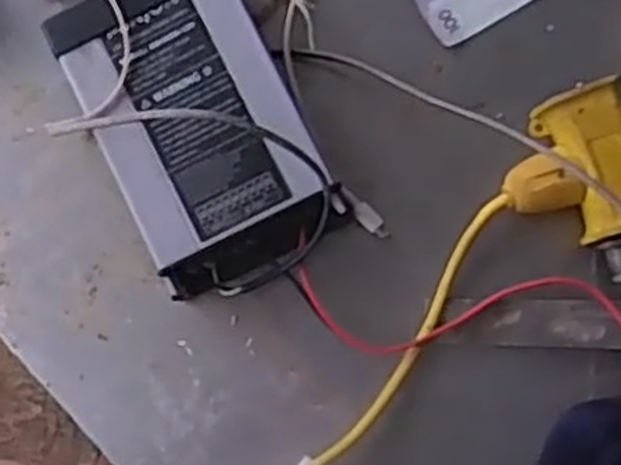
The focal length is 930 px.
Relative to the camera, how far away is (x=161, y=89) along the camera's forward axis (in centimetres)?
52.4

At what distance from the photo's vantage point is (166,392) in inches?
21.91

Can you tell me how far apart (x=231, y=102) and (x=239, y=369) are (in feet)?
0.522

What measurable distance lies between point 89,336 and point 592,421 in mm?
293

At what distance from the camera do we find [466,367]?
553 mm

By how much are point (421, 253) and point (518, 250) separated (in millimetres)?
55

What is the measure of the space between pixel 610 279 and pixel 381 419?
0.489 ft

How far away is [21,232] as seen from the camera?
0.565 metres

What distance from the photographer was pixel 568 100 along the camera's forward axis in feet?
1.768

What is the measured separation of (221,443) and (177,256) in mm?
123

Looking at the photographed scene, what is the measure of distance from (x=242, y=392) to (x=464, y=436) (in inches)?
5.11

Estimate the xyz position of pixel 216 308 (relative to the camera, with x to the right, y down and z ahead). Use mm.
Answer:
(-57, 46, 557)

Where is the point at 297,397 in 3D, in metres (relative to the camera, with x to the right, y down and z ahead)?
(-0.008, 0.098, 0.554)

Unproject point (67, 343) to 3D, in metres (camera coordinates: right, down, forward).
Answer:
(-0.148, 0.068, 0.555)

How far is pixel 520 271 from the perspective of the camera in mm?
558

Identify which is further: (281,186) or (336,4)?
(336,4)

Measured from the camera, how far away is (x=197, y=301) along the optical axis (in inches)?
21.90

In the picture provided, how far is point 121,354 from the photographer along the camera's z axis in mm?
556

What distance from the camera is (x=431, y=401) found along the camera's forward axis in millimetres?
548
